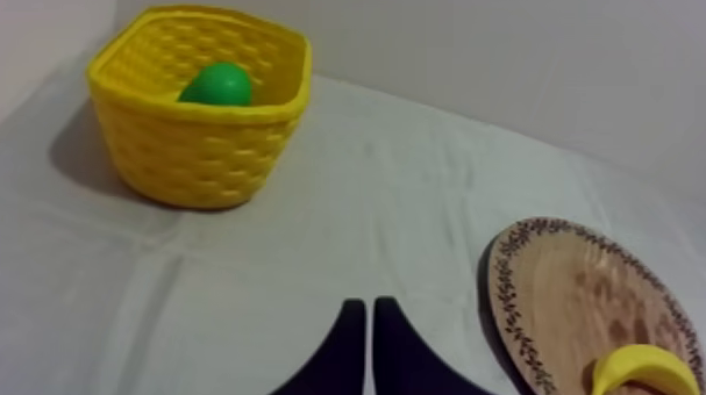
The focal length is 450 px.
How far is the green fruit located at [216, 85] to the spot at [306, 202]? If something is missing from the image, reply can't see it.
Just about 142 millimeters.
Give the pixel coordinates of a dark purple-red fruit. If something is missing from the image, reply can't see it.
can't see it
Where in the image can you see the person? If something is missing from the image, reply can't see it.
can't see it
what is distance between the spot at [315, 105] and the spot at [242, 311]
My estimate is 334 millimeters.
